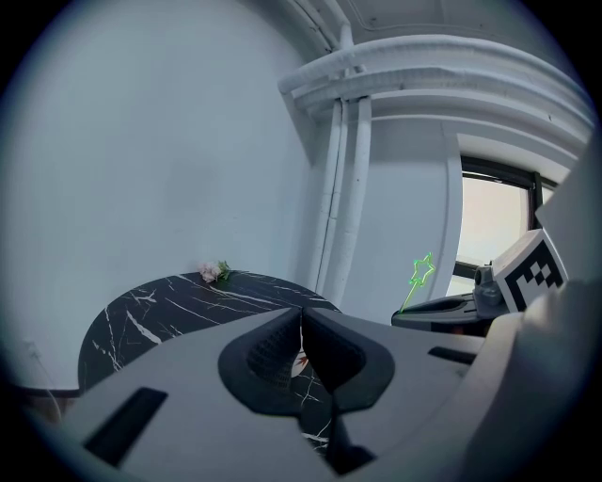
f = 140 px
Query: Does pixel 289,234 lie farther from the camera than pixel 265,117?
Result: Yes
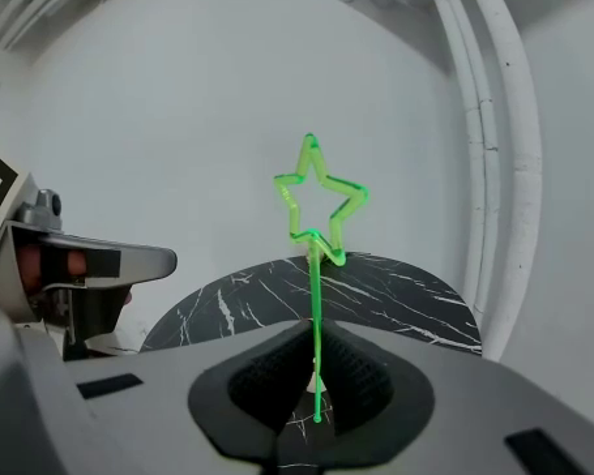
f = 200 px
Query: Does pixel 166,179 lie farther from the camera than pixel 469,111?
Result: Yes
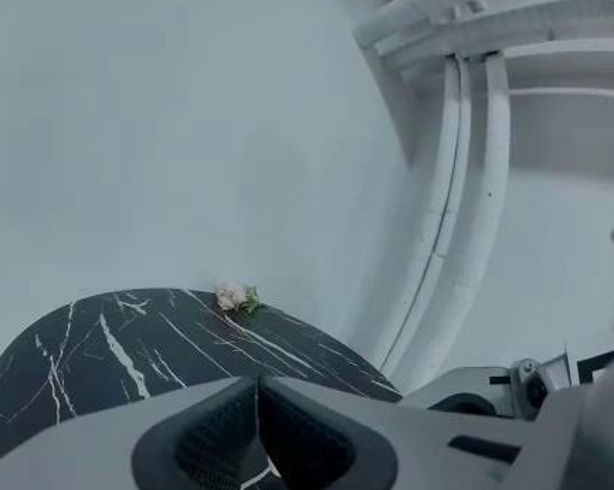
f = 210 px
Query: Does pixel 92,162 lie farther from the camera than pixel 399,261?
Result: No
